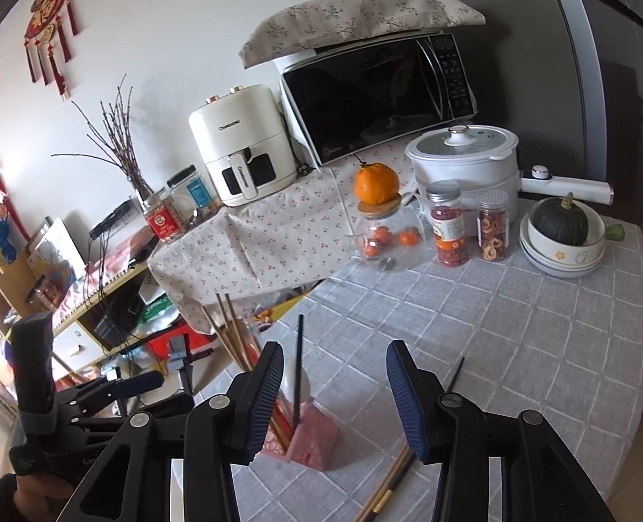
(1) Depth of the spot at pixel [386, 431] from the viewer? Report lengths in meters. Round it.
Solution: I'd say 0.29m.
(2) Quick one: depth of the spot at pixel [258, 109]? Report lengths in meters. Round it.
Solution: About 0.61m.
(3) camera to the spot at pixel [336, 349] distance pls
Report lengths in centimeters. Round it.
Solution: 43cm, roughly.
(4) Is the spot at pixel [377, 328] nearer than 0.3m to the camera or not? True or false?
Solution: false
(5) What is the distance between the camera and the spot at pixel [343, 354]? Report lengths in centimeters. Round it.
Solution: Approximately 42cm.
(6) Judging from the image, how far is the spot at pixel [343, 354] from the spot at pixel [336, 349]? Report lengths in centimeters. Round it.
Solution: Roughly 2cm in a straight line.
